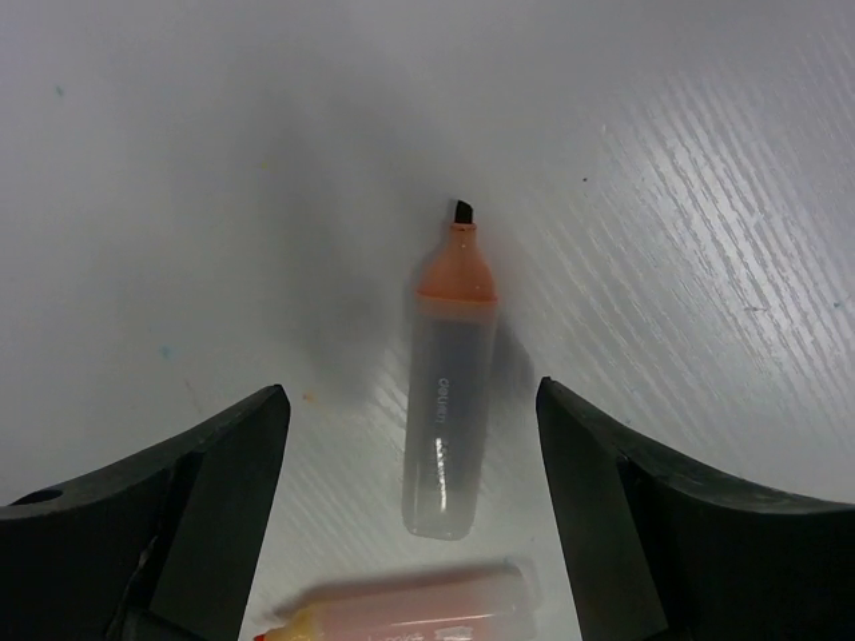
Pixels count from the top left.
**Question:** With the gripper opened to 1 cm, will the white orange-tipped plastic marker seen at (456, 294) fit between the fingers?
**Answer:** No.

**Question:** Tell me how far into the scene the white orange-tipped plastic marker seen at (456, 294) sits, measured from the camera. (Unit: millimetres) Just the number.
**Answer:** 141

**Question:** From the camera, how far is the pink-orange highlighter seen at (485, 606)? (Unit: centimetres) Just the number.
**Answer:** 17.7

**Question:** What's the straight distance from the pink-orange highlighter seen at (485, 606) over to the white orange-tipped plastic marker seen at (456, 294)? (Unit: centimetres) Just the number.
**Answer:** 11.0

